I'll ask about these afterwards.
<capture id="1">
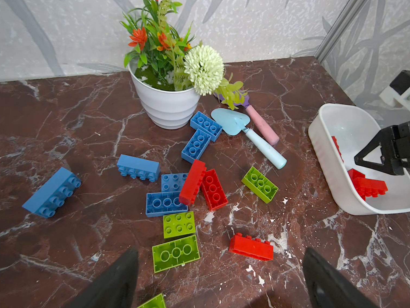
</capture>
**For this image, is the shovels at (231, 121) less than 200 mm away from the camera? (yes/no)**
No.

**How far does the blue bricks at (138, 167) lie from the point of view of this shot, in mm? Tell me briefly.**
Somewhere near 311 mm.

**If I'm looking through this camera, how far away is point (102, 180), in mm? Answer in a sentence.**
It's 326 mm away.

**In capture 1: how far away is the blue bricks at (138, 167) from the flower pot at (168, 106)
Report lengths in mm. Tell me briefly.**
Approximately 107 mm.

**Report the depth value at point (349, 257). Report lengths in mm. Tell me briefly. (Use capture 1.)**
Around 314 mm.

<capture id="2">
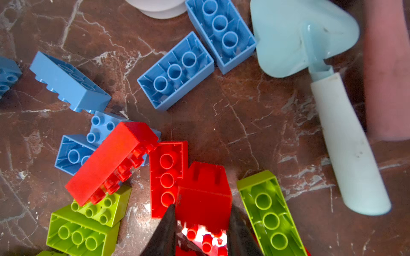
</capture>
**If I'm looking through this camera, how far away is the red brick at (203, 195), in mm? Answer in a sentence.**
It's about 82 mm away.

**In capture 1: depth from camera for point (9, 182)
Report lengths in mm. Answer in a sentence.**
It's about 307 mm away.

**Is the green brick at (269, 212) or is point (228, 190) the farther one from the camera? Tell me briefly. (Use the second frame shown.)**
Farther: the green brick at (269, 212)

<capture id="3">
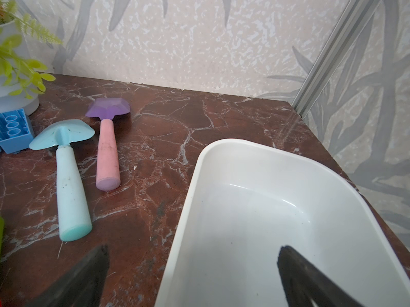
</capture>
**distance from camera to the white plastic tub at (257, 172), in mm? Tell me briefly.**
Looks like 222 mm.

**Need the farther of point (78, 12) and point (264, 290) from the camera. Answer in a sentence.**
The farther one is point (78, 12).

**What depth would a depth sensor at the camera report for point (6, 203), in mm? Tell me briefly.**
Close to 164 mm.

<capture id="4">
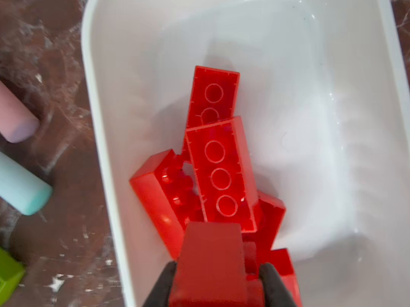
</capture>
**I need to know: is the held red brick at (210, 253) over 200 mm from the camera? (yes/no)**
No.

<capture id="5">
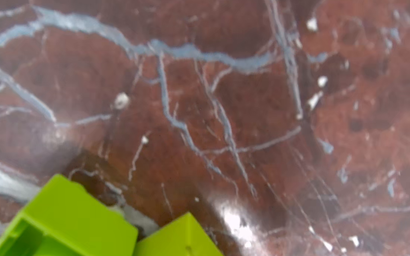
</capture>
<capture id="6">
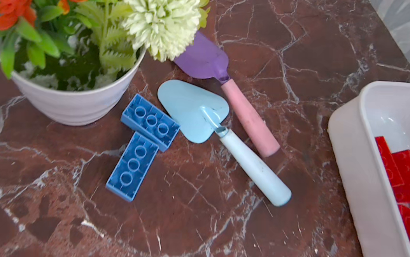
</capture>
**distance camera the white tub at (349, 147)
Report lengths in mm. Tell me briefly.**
Estimated at 389 mm.

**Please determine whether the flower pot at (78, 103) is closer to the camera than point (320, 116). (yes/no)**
Yes.

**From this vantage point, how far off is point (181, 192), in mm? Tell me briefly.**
About 308 mm.

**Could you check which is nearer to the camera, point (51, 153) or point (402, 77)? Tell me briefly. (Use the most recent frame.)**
Point (51, 153), by the look of it.

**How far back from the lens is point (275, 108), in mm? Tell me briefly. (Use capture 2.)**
Depth: 136 mm.

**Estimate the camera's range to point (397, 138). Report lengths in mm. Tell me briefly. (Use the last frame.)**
About 477 mm.

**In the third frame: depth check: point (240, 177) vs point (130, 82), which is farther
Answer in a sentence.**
Point (130, 82) lies farther out.

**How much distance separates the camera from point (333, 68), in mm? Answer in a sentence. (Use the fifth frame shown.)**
The camera is 77 mm from point (333, 68).

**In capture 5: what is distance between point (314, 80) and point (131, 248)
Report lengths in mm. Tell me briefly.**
roughly 75 mm

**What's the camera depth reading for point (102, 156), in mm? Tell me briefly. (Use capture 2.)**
Somewhere near 100 mm.

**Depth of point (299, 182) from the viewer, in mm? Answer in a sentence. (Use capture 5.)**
It's about 88 mm away.

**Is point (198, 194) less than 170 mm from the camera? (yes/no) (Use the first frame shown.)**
No.

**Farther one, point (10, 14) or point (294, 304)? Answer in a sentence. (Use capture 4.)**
Point (10, 14) is more distant.

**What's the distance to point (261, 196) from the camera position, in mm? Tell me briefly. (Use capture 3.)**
Looks like 231 mm.

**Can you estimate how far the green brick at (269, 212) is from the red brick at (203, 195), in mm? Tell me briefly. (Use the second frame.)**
Approximately 71 mm.

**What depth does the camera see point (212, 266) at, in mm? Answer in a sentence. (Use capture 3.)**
Point (212, 266) sits about 163 mm away.

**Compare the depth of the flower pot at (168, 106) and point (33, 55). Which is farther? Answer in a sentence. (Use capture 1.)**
Point (33, 55), it's more distant.

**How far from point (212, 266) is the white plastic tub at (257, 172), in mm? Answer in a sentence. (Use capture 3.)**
That's roughly 113 mm.

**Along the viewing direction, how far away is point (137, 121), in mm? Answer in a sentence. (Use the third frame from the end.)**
Its depth is about 174 mm.

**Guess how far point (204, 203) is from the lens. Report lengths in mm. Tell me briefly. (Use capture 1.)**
Maybe 329 mm.

